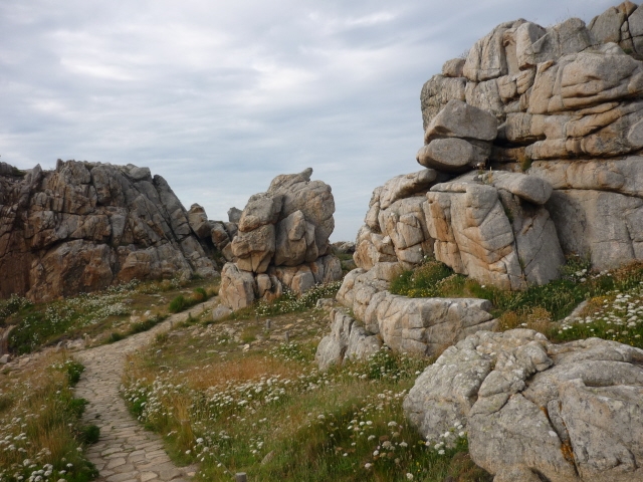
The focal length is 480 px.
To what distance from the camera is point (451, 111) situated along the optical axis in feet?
61.7

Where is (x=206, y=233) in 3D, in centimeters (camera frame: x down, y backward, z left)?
(-77, -4881, 1178)

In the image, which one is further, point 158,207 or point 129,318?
point 158,207

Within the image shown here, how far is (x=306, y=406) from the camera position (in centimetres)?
1044

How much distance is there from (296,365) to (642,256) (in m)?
11.1

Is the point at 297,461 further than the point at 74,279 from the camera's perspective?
No

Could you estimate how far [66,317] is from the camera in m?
30.6

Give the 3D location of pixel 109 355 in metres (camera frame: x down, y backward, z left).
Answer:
(5.47, -22.64, 10.10)

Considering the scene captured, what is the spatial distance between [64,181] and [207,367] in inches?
1165

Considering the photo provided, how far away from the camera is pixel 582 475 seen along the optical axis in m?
6.25

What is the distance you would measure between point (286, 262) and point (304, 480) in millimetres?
21845

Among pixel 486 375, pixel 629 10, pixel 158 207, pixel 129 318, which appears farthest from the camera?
pixel 158 207

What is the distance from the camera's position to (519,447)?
269 inches

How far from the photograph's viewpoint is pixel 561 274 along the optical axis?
14.9m

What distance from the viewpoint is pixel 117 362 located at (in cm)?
2122

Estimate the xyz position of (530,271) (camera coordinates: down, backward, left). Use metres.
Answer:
(0.93, -14.50, -6.37)

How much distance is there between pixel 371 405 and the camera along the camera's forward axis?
30.7 feet

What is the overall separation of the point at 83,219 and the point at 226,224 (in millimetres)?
15437

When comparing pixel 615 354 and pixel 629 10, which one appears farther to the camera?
pixel 629 10

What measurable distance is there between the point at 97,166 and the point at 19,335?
18461 millimetres

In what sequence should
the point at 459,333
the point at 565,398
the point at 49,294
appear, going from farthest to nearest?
the point at 49,294 > the point at 459,333 > the point at 565,398

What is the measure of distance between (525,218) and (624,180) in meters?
3.32

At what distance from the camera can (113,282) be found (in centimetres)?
3847
